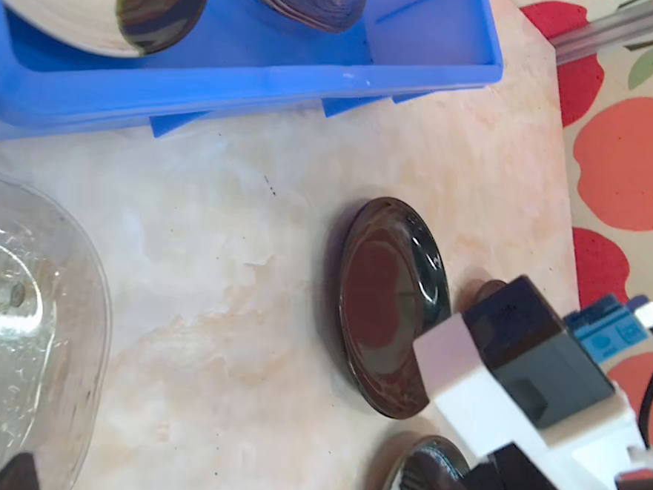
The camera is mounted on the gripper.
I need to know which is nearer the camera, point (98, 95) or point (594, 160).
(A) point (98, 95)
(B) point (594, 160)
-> A
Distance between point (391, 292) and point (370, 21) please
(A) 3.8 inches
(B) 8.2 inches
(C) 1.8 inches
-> B
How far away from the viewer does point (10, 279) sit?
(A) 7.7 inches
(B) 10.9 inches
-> A
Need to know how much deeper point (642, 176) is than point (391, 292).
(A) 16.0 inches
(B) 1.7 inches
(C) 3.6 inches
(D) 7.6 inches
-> A
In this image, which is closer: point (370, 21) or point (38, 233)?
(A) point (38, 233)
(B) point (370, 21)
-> A
